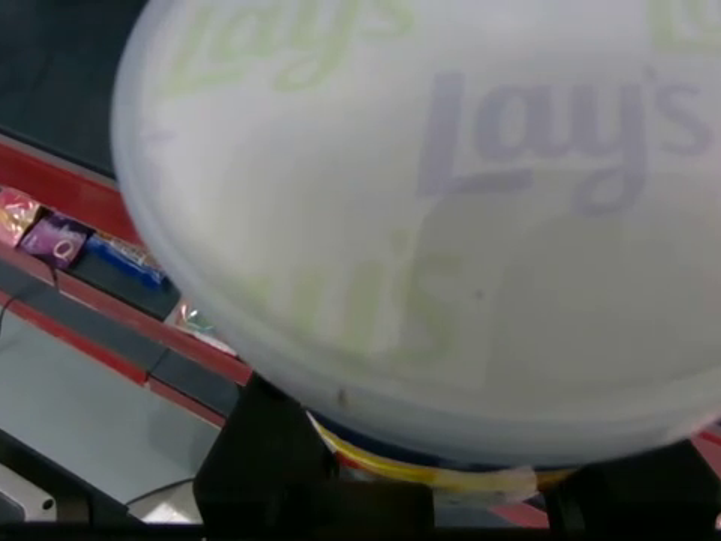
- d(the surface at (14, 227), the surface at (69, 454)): 25.0 inches.
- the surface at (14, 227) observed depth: 34.3 inches.
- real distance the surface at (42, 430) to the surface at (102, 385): 6.7 inches.
